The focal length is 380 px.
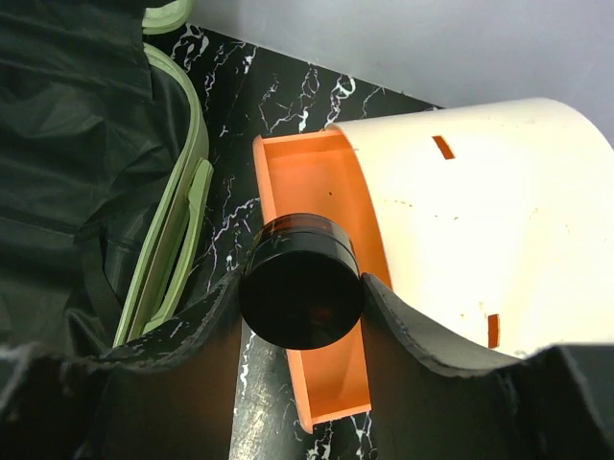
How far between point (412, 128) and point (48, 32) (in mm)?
380

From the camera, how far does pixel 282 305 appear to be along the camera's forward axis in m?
0.133

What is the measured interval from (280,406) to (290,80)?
16.08 inches

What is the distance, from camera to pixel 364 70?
1.602 ft

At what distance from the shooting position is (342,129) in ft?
0.828

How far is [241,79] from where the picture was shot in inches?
19.45

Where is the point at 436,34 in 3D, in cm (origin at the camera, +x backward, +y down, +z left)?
(-39.3, -21.2, -13.3)

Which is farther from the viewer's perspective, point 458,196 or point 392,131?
point 392,131

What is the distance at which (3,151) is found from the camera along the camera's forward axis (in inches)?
17.28

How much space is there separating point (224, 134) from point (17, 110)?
0.816ft

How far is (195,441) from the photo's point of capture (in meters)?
0.076

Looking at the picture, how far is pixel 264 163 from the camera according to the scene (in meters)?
0.229

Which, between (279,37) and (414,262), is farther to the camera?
(279,37)

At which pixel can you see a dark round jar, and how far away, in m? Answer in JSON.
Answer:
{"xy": [300, 292], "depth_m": 0.131}

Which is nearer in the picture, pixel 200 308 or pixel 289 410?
pixel 200 308

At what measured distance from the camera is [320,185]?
0.288 meters

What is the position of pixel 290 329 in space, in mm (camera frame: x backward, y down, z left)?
(-137, 35, 8)

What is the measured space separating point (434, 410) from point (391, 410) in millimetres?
32
